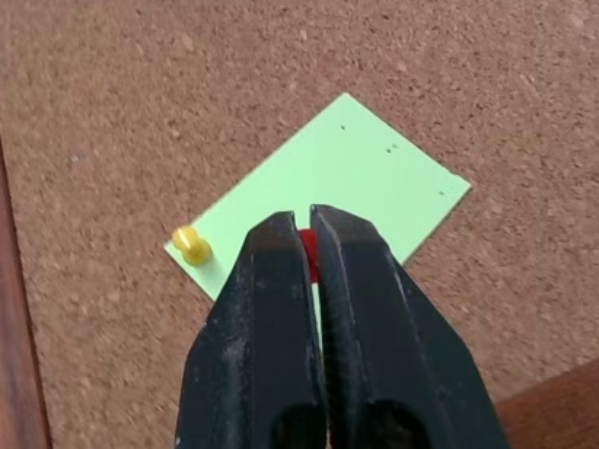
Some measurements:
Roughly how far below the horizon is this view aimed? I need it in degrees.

66

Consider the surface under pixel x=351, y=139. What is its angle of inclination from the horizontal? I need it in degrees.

0

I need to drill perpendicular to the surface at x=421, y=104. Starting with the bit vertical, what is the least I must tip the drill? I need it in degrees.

0

